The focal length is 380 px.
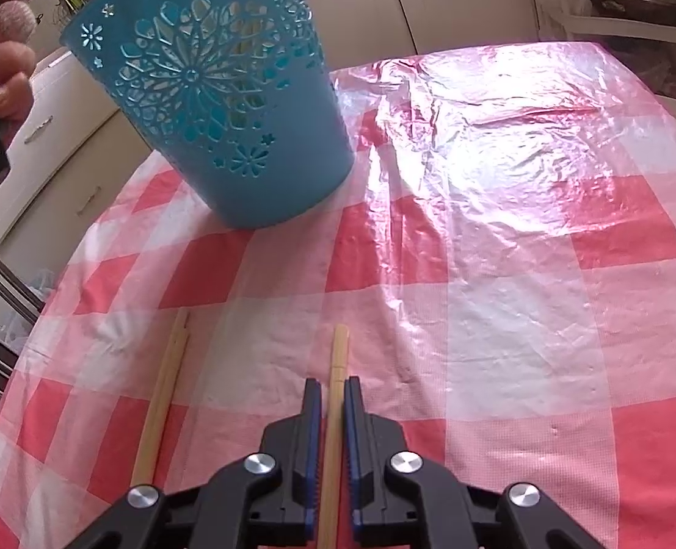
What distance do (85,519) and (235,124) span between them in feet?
0.682

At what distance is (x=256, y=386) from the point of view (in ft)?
0.478

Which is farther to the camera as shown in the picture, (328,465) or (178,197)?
(178,197)

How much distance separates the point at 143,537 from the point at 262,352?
0.106m

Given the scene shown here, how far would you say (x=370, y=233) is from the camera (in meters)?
0.180

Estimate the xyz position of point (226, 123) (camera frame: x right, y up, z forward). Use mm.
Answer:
(-52, 72, 162)

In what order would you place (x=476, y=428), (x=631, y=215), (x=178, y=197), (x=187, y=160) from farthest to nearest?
(x=178, y=197) > (x=187, y=160) > (x=631, y=215) > (x=476, y=428)

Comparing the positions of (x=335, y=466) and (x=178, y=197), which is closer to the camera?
(x=335, y=466)

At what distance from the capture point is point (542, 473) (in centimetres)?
8.6

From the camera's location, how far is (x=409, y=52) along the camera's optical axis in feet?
3.096

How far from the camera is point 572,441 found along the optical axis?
8.9 cm

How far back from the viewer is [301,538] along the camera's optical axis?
0.209 feet

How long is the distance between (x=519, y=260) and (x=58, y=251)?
1316 millimetres

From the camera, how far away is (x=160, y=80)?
0.451ft

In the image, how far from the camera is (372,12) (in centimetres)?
86.4

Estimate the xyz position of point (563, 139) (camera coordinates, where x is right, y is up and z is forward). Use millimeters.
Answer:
(127, 79, 175)

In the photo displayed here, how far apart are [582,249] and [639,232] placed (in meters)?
0.032
